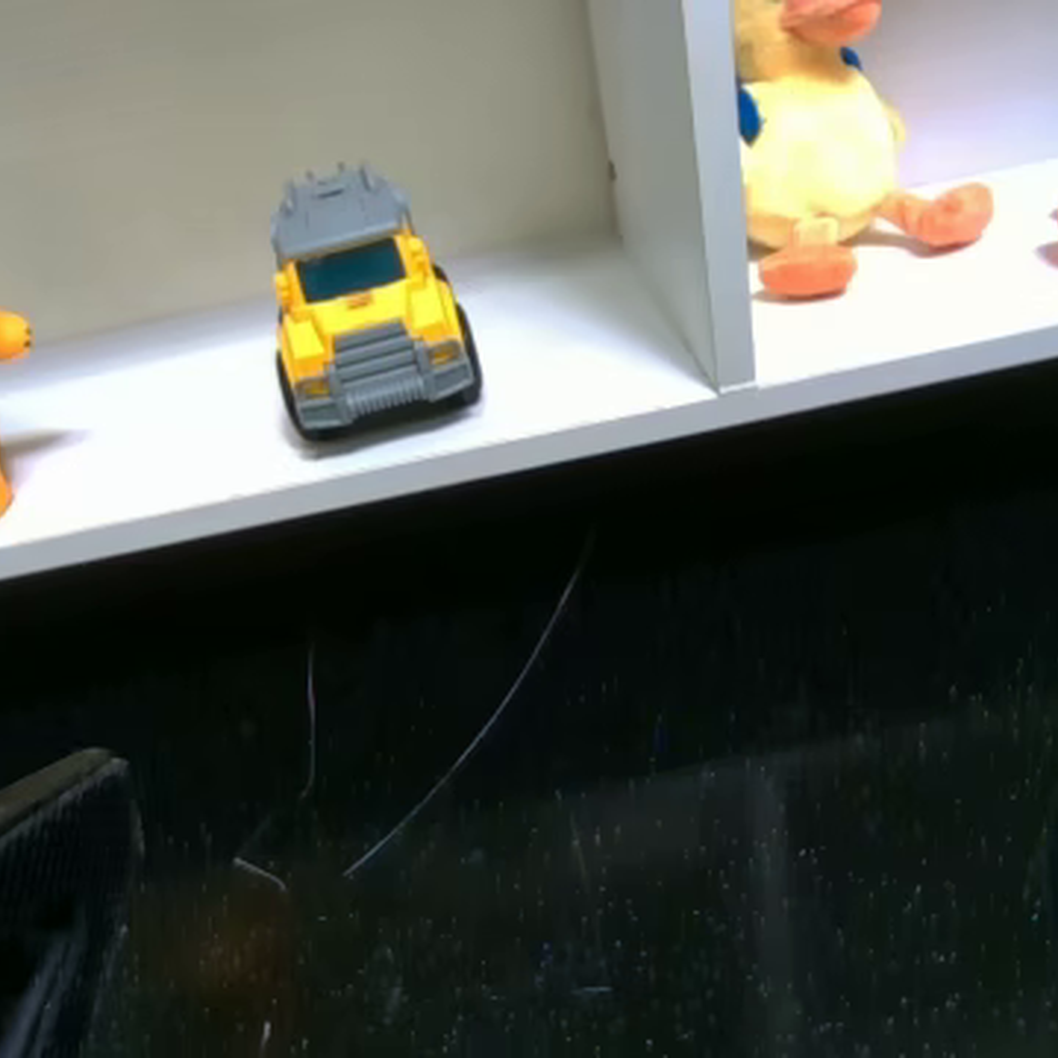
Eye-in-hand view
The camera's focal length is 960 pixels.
gripper aperture needed for the truck at column 380, row 357, in cm?
5 cm
How long is the truck at column 380, row 357, in cm?
8 cm
